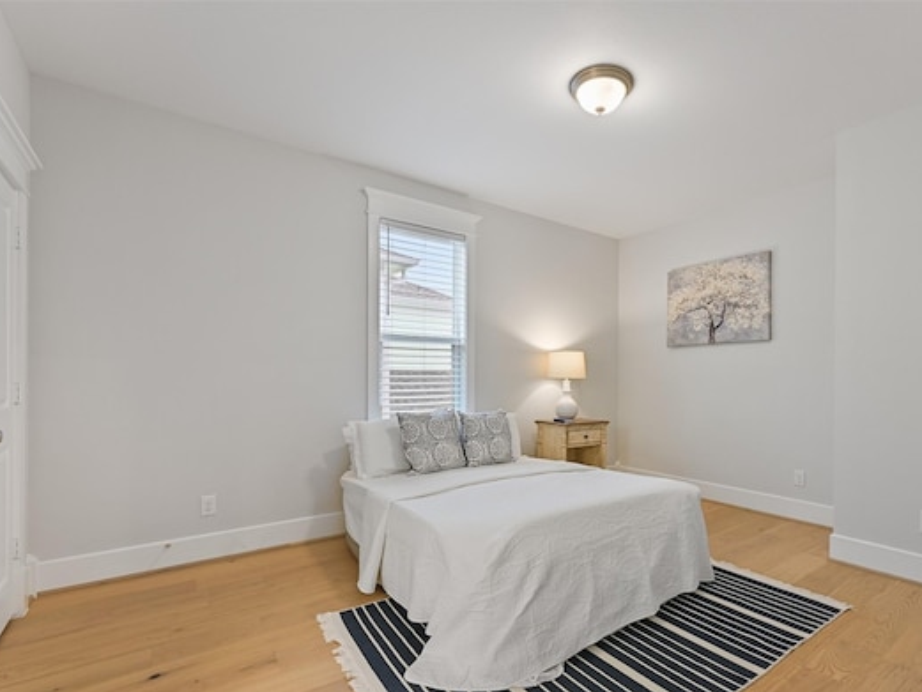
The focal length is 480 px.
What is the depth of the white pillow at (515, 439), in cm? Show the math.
Endpoints: (511, 412), (518, 459)
True size ≈ 33.2 cm
Size in the image = √((518 - 511)² + (459 - 412)²) = 48 px
Distance from the camera = focal length · true size / size in the image = 480 · 33.2 / 48 = 332.0 cm
